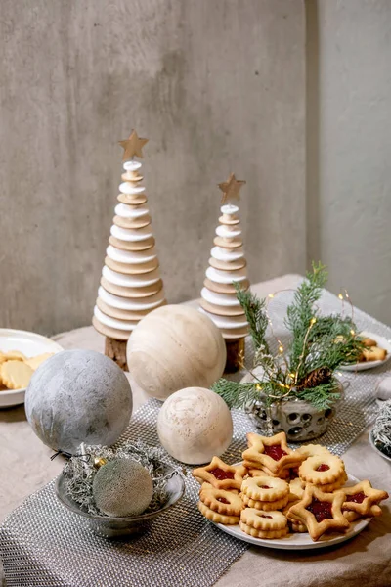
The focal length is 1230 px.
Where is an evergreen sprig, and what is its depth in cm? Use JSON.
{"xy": [302, 349], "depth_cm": 156.3}
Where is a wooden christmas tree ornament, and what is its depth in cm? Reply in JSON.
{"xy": [127, 261], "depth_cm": 171.5}
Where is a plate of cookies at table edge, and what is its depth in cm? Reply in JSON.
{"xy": [286, 495], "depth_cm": 135.3}
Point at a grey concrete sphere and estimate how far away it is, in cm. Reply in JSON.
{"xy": [78, 400], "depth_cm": 147.0}
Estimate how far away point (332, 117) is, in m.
2.551
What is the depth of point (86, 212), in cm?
227.3
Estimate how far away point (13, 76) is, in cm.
207.3
